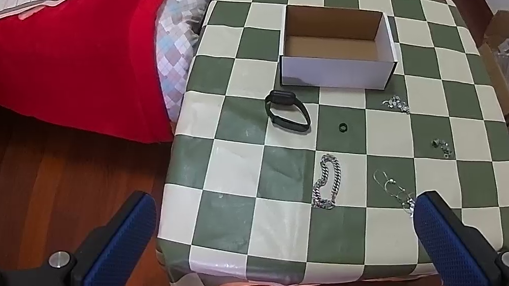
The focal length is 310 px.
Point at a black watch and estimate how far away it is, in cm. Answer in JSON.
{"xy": [285, 99], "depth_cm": 47.4}
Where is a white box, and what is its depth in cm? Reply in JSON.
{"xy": [345, 48], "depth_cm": 56.0}
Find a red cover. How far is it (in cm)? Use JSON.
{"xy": [78, 65], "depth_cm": 56.3}
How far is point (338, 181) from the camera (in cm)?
42.2
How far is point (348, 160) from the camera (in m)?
0.44
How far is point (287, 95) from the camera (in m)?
0.47
